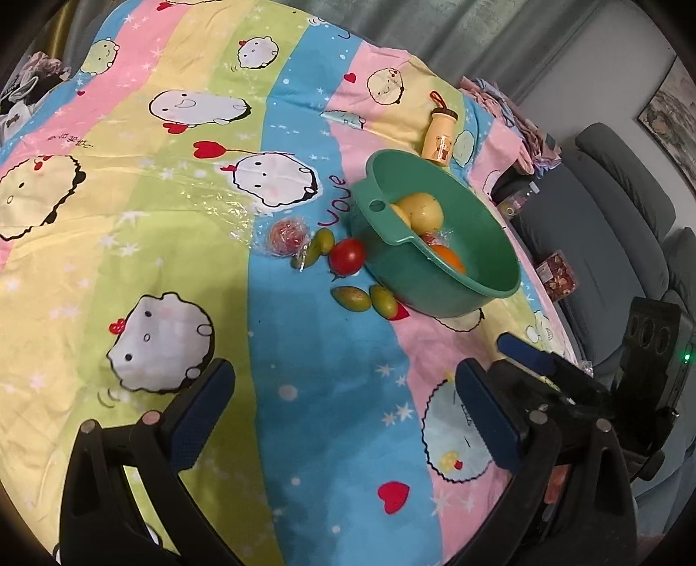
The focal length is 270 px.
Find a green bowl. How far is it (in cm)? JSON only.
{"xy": [402, 262], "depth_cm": 21.0}
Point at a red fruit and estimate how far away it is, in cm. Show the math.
Location: (346, 258)
Edges: (329, 263), (364, 251)
Apparent size = sqrt((364 - 329)**2 + (263 - 251)**2) = 37 px
Actual size ~ 3.1 cm
Distance from the camera = focal length * actual size / apparent size = 270 * 3.1 / 37 = 22.6 cm
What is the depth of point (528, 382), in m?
0.111
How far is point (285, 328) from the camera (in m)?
0.182
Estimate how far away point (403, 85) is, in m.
0.469
